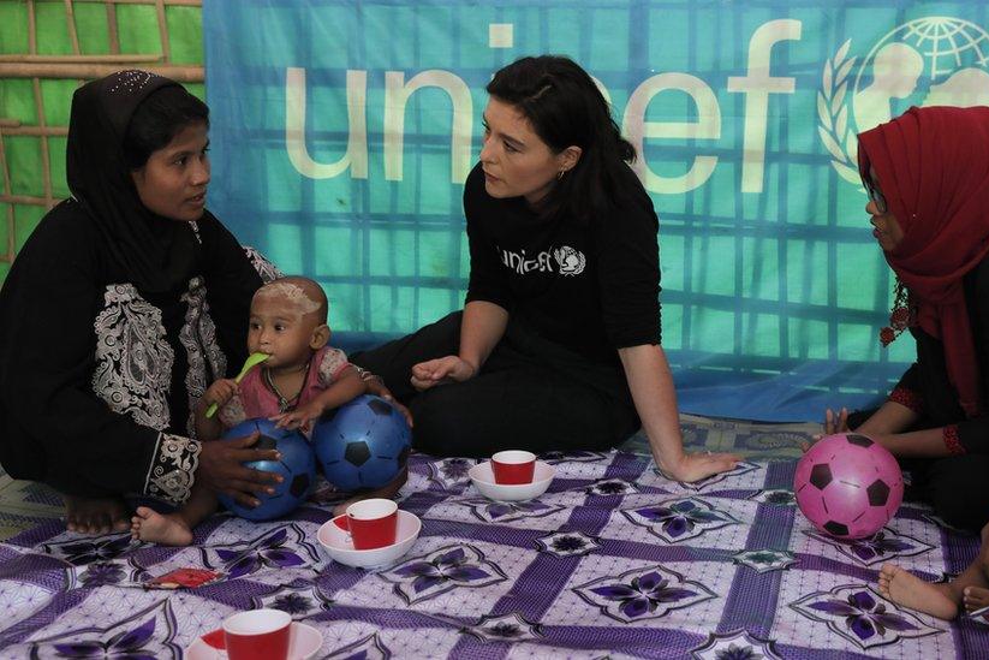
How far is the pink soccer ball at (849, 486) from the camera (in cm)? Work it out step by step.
Opposite edges: (793, 486), (904, 486)
Actual span ~ 26.0 cm
Apparent span = 904 - 793 = 111 px
Focal length ~ 1000 px
Depth = focal length * actual span / apparent span = 1000 * 26.0 / 111 = 234.2 cm
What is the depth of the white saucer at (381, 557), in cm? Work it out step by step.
Opposite edges: (316, 539), (421, 530)
Actual span ~ 23.7 cm
Apparent span = sqrt((421 - 316)**2 + (539 - 530)**2) = 105 px
Depth = focal length * actual span / apparent span = 1000 * 23.7 / 105 = 225.7 cm
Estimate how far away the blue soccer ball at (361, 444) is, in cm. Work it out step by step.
Opposite edges: (311, 442), (411, 442)
Actual span ~ 24.9 cm
Apparent span = 411 - 311 = 100 px
Depth = focal length * actual span / apparent span = 1000 * 24.9 / 100 = 249.0 cm
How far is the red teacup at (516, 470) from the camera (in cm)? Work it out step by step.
Opposite edges: (489, 462), (536, 462)
Actual span ~ 12.3 cm
Apparent span = 536 - 489 = 47 px
Depth = focal length * actual span / apparent span = 1000 * 12.3 / 47 = 261.7 cm
